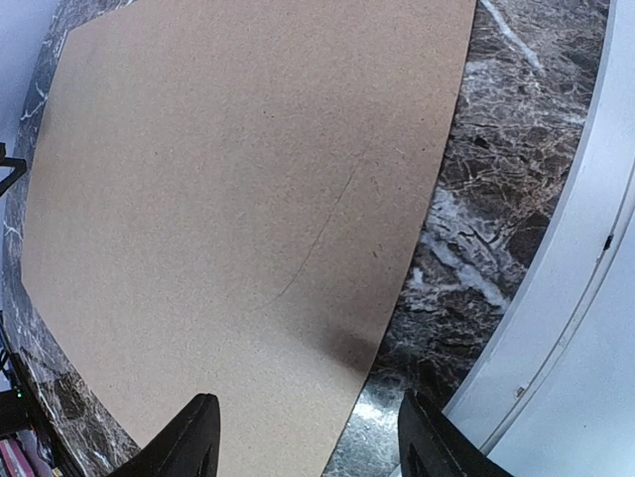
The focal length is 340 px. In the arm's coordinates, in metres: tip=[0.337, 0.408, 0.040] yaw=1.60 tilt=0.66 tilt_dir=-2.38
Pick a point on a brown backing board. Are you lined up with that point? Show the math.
Brown backing board: at (239, 154)
Going straight down, the gripper lands at: (342, 382)
Gap right in the image ≈ -0.045 m
Gap up in the image ≈ 0.088 m
Image right, in the arm's axes = (cos(yaw), sin(yaw)) = (cos(1.60), sin(1.60)) = (-0.029, 1.000)
Image up, in the arm's axes = (-sin(yaw), cos(yaw)) = (-1.000, -0.029)
Move = gap right × image right + gap up × image up = -0.045 × (-0.029, 1.000) + 0.088 × (-1.000, -0.029) = (-0.087, -0.048) m
Target = tip + move = (0.337, 0.408) + (-0.087, -0.048) = (0.250, 0.360) m
Length of the move = √((-0.087)² + (-0.048)²) = 0.099 m
Lined up (within 0.02 m)? 0.099 ≥ 0.02, so no
